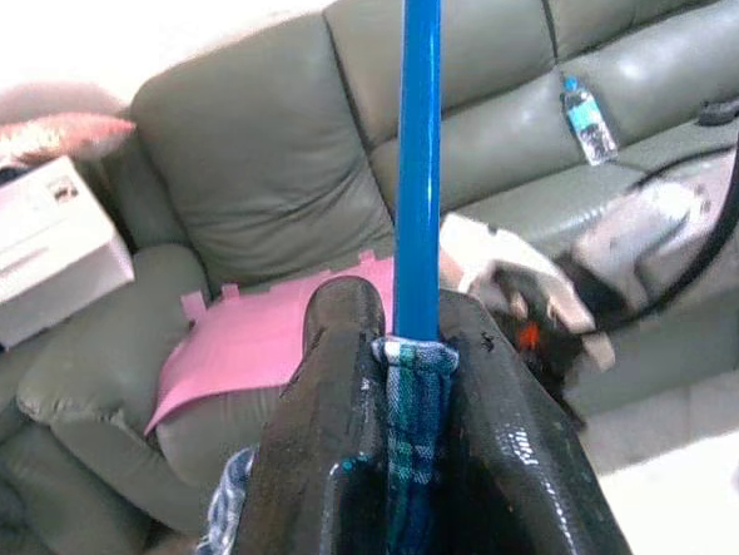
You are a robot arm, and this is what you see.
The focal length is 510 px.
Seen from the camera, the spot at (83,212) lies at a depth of 40.0 inches.
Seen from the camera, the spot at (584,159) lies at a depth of 48.0 inches.
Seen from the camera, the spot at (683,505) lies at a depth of 35.4 inches.
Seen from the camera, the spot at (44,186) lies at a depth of 39.4 inches.
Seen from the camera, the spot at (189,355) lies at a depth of 39.3 inches.
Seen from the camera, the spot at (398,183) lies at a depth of 3.2 inches.
